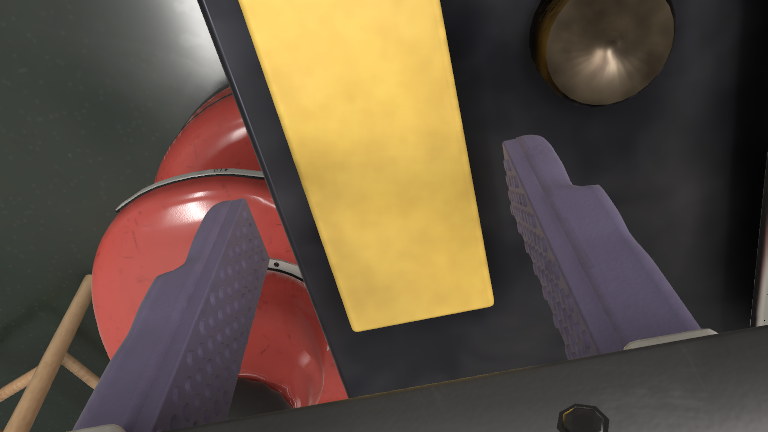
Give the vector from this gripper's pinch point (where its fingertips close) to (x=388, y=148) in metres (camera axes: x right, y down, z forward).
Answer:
(0.002, -0.016, 0.018)

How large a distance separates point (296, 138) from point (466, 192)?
0.053m

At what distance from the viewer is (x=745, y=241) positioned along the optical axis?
20.6 centimetres

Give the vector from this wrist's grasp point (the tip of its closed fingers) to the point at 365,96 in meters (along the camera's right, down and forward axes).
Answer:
(-0.004, -0.029, 0.010)

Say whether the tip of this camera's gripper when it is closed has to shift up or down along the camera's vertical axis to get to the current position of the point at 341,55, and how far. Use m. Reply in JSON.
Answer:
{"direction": "up", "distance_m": 0.039}

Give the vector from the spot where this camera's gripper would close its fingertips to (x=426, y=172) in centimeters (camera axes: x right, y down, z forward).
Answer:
(1.4, -0.9, 2.2)

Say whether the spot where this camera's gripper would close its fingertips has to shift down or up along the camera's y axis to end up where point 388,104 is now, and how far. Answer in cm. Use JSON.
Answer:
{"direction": "up", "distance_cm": 2.7}

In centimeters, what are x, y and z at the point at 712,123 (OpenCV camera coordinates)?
(10.1, -2.8, 18.3)

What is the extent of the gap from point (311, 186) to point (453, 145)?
0.143 feet

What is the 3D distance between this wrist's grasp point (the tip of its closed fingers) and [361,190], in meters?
0.026

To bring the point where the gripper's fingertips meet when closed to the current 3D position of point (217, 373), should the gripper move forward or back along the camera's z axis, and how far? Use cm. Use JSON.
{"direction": "back", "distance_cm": 3.8}

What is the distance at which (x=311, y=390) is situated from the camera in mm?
581

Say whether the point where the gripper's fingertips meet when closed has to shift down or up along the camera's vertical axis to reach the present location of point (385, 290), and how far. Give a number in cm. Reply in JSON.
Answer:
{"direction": "down", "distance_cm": 2.8}

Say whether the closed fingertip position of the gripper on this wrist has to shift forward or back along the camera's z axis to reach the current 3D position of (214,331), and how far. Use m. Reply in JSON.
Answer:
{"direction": "back", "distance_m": 0.036}

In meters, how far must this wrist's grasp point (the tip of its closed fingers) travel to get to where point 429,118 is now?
0.031

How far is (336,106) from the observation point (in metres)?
0.164

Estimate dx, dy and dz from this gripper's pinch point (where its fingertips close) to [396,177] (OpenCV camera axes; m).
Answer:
(0.005, -0.008, 0.023)

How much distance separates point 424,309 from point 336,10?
10.1 cm

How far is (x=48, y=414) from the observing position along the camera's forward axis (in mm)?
1317

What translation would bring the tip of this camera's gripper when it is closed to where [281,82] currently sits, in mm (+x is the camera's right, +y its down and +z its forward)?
(-27, -33, 8)
